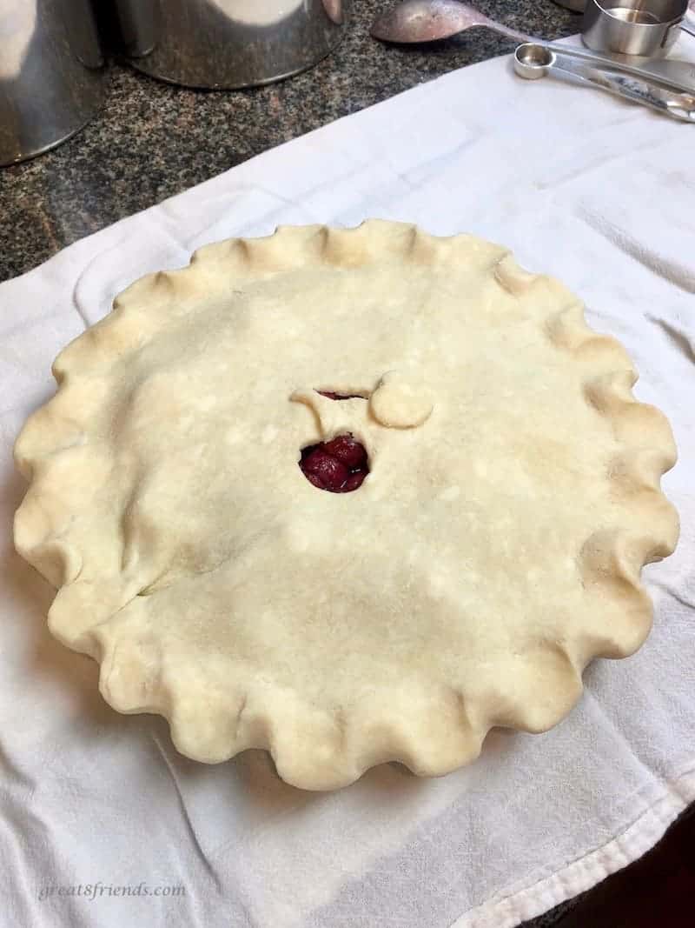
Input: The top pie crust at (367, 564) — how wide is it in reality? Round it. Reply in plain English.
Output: I'd put it at 25 centimeters.
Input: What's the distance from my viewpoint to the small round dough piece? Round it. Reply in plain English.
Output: Looks like 52 centimeters.
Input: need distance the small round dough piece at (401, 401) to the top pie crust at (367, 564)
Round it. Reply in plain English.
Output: I get 7 centimeters.
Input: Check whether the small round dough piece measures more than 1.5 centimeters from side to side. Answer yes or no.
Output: Yes.
